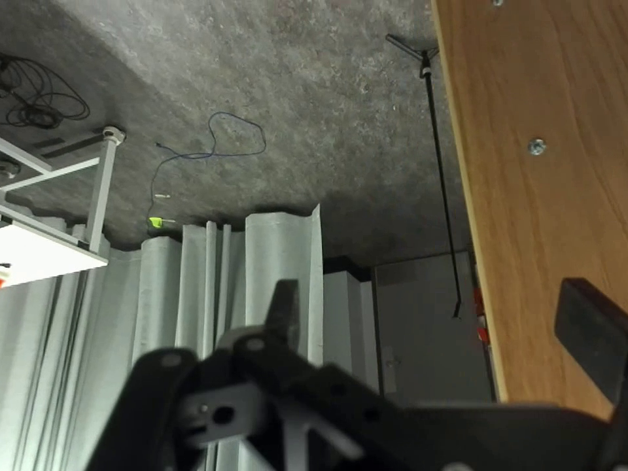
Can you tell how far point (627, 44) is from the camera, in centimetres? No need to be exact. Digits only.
23
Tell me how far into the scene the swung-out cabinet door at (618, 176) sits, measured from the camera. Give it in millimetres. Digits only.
213
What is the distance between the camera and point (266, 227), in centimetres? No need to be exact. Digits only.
307
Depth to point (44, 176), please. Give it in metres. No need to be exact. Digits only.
2.59
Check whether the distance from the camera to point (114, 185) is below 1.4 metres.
No.
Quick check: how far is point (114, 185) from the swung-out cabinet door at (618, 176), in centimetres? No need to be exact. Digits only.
303
